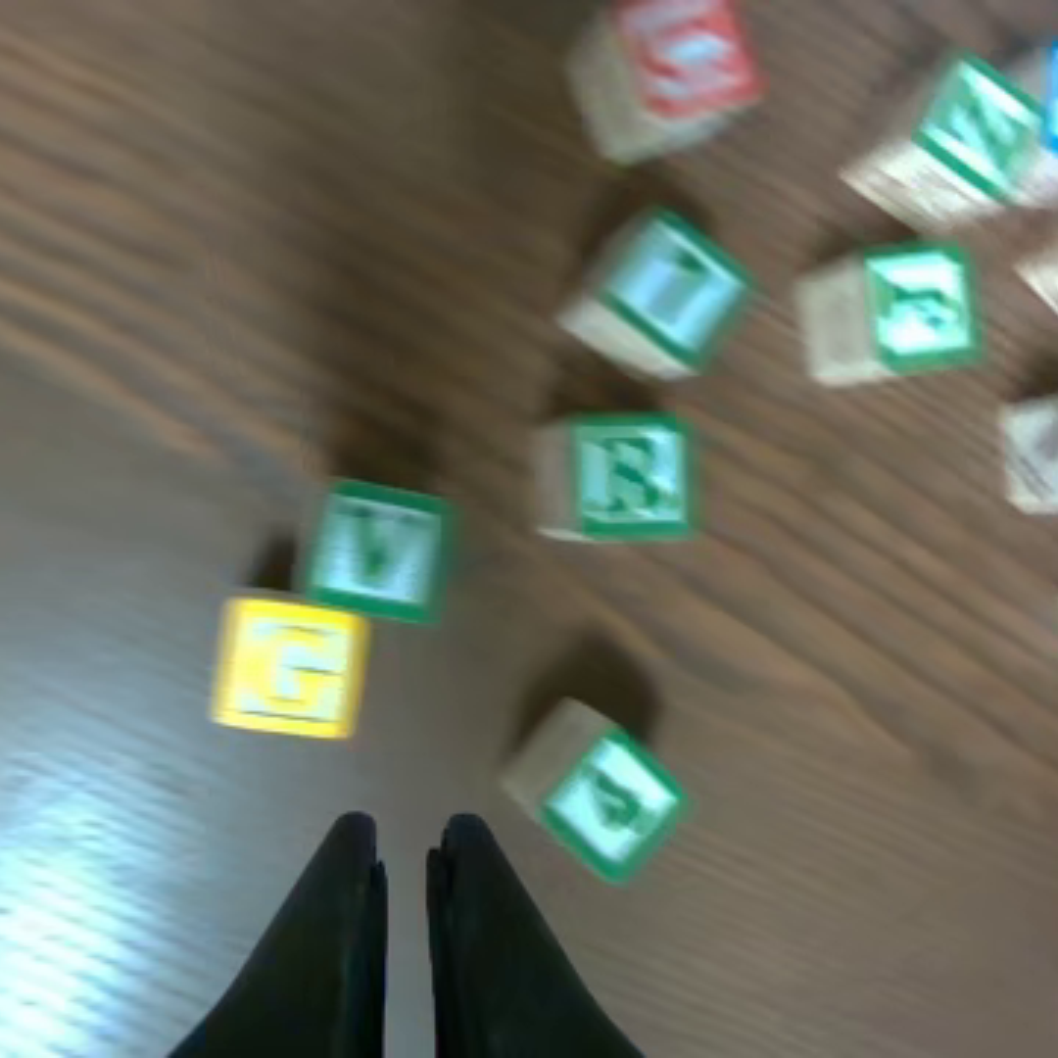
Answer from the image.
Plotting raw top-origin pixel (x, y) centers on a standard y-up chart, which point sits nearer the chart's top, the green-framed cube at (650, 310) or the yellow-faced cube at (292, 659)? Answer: the yellow-faced cube
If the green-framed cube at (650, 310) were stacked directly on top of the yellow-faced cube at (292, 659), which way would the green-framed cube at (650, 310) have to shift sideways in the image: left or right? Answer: left
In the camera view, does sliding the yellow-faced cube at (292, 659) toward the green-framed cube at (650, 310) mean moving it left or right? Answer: right
